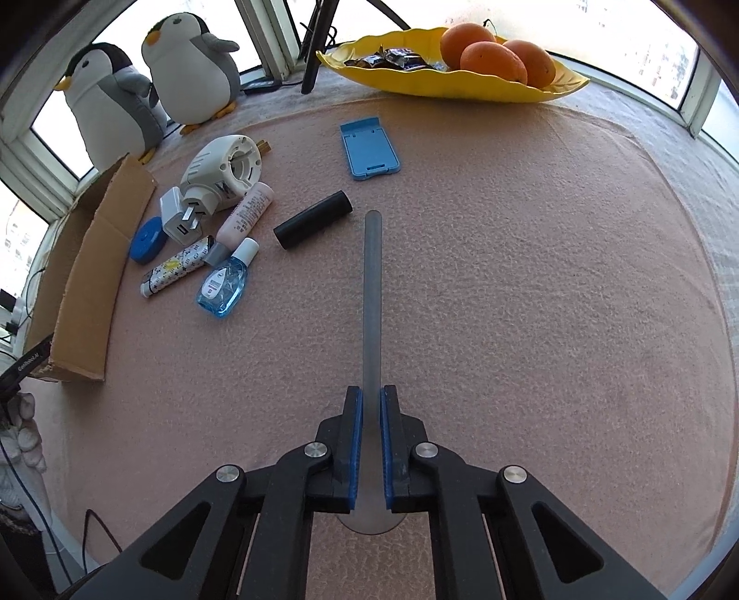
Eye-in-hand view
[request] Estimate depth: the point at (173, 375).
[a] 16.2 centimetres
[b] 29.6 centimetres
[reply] [a]
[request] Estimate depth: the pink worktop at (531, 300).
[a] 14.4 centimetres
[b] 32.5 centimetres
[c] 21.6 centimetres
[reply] [a]
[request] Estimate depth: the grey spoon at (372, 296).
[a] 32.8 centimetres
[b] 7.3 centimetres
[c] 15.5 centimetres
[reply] [c]
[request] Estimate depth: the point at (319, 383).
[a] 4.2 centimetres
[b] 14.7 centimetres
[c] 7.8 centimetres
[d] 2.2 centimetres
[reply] [b]
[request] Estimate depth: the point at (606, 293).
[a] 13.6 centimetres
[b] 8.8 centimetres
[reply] [a]
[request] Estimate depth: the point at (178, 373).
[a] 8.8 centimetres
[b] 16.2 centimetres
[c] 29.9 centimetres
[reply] [b]
